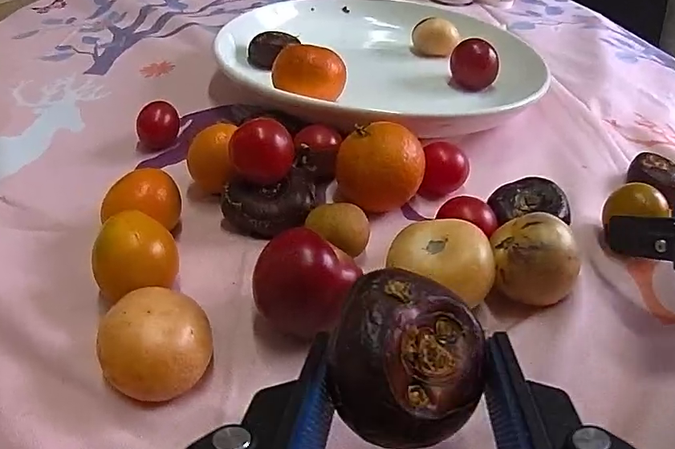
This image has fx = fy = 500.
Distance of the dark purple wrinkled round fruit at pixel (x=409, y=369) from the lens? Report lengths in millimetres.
About 103 millimetres.
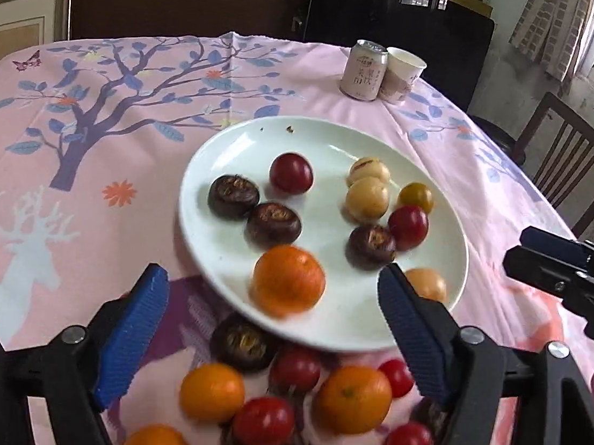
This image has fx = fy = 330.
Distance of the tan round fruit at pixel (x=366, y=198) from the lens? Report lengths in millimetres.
About 282 millimetres.
